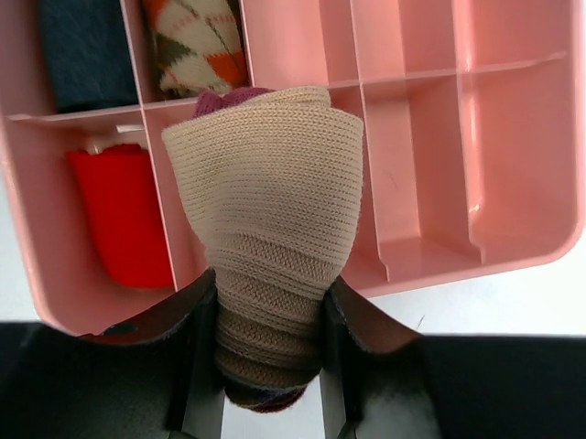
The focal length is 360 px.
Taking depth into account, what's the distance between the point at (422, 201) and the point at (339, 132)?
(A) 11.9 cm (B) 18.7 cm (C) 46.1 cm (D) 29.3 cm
B
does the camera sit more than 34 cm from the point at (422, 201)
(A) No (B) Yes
A
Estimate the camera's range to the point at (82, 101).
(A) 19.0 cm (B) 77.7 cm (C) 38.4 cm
A
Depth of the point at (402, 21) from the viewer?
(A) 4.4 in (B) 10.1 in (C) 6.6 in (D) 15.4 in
B
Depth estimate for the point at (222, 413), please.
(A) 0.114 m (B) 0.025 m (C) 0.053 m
A
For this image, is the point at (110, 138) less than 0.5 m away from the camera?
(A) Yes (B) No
A
